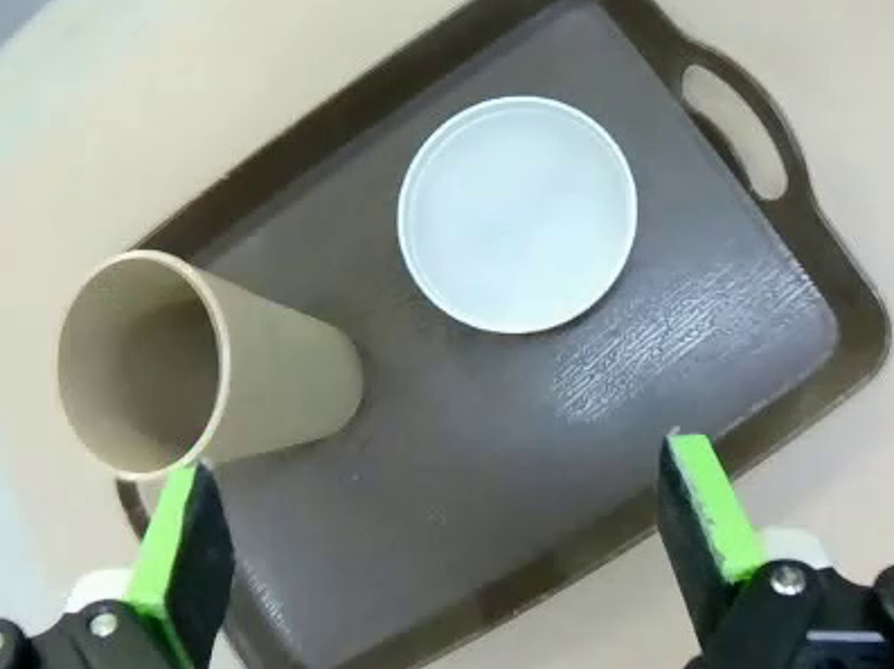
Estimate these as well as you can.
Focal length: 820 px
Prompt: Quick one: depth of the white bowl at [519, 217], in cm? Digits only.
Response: 42

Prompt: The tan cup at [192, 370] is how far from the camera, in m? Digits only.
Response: 0.38

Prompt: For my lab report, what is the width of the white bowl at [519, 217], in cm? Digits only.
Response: 11

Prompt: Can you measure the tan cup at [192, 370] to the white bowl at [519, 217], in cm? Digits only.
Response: 18

